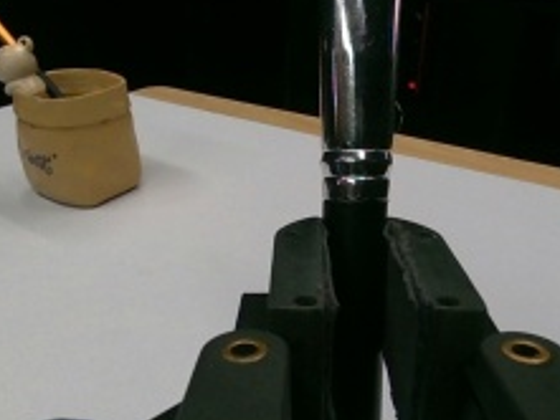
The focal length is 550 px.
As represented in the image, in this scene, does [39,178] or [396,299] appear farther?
[39,178]

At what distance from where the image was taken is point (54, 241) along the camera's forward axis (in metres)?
0.34

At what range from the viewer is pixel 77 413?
216mm

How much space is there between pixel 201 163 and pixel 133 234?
0.389 feet

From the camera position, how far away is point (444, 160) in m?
0.48

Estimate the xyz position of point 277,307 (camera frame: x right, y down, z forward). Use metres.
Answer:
(0.000, 0.012, 0.067)

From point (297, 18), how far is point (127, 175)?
1.17m

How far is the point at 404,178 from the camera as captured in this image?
41.2 centimetres

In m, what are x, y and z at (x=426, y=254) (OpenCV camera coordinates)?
(0.022, 0.007, 0.079)

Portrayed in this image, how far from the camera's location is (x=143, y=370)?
0.777ft

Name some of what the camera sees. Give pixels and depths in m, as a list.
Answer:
- pot (79, 132): 0.361 m

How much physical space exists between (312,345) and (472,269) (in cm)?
25.5

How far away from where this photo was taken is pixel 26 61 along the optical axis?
0.37 meters

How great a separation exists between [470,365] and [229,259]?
0.840ft

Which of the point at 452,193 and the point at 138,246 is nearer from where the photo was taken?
the point at 138,246

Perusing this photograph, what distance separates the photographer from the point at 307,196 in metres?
0.39

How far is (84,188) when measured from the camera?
0.38m

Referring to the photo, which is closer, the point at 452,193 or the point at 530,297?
the point at 530,297
